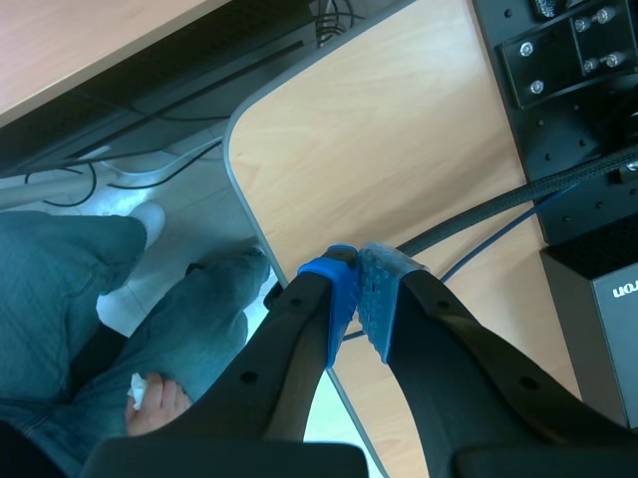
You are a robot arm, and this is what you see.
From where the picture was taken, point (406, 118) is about 0.327 meters away.
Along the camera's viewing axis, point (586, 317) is 0.319 meters out.
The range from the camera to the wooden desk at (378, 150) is 0.335 meters.
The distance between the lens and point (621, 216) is 0.343 meters.
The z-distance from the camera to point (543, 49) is 0.296 meters.
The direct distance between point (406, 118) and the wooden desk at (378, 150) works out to 0.035 meters.
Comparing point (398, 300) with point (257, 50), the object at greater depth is point (257, 50).
